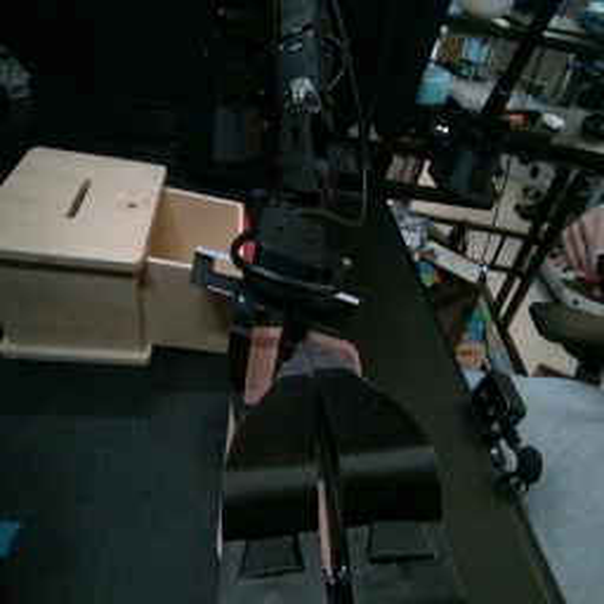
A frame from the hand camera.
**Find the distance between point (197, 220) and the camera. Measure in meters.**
~0.561 meters

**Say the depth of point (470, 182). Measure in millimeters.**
~983 millimeters

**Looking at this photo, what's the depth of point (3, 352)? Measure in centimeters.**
~45.0 centimeters

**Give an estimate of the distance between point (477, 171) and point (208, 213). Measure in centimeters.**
~74.6 centimeters

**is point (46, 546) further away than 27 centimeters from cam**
Yes

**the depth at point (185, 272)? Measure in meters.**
~0.442 meters

